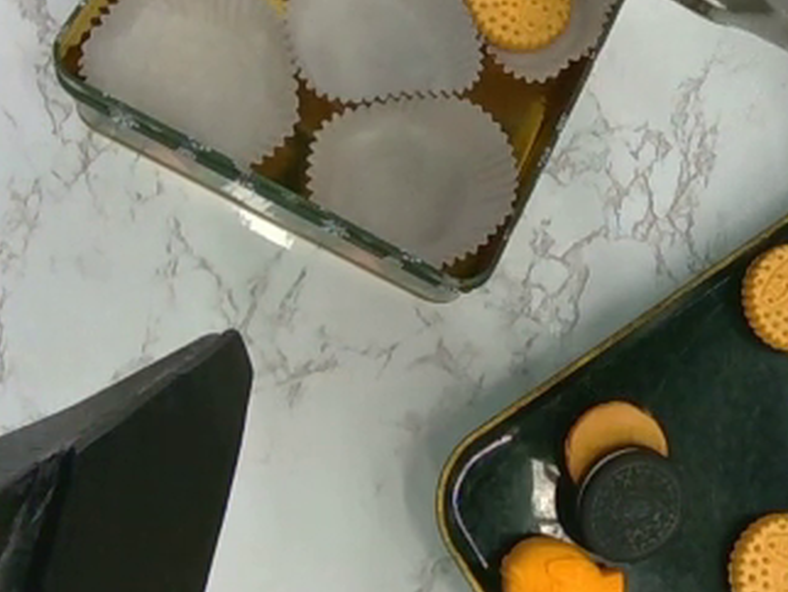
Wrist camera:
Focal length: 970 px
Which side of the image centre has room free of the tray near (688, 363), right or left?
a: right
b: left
b: left
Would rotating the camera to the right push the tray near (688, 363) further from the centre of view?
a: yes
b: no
b: no
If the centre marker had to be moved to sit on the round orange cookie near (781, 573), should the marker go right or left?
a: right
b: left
a: right
